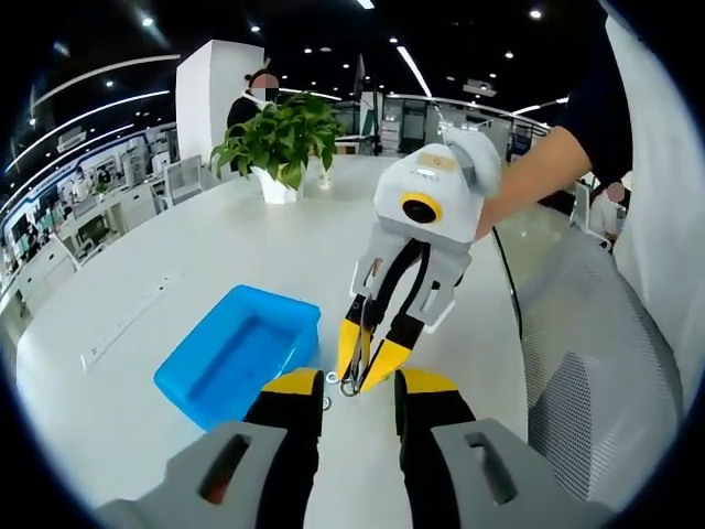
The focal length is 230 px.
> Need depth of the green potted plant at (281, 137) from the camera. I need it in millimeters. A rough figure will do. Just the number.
484
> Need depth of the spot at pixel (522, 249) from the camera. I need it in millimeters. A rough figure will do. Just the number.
2164
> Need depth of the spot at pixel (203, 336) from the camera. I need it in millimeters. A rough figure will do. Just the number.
209
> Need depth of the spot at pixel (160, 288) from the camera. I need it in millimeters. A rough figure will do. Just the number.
325
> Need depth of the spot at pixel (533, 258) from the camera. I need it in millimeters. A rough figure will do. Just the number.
2017
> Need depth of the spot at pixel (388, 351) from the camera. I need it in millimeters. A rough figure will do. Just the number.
155
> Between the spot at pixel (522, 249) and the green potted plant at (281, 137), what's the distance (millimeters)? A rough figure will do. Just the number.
2672
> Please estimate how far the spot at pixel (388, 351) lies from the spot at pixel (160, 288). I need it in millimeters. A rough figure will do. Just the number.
433
